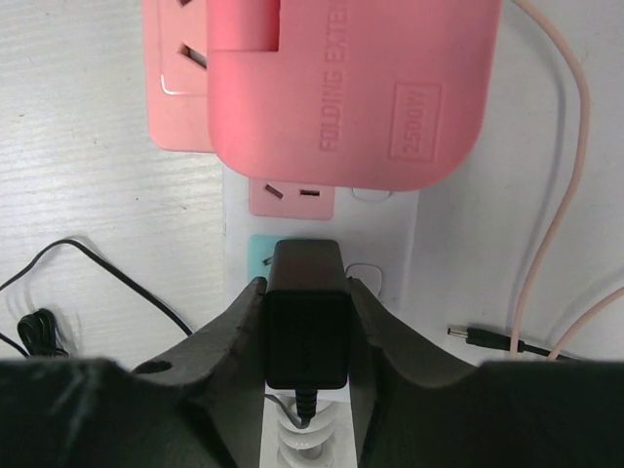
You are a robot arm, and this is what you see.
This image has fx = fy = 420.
Of the spot at pixel (493,349) and the spot at pixel (245,96), which one is farther from the camera? The spot at pixel (493,349) is further away.
Of the spot at pixel (28,184) and the spot at pixel (518,81), which one is farther from the camera? The spot at pixel (28,184) is further away.
Of the spot at pixel (310,291) and the spot at pixel (620,284), which one is farther from the camera? The spot at pixel (620,284) is further away.
Depth reading at the spot at pixel (219,172)? Maybe 19.7 centimeters.
What's the straight distance from the spot at pixel (219,172) over to the spot at pixel (245,96)? Around 9.2 centimeters.
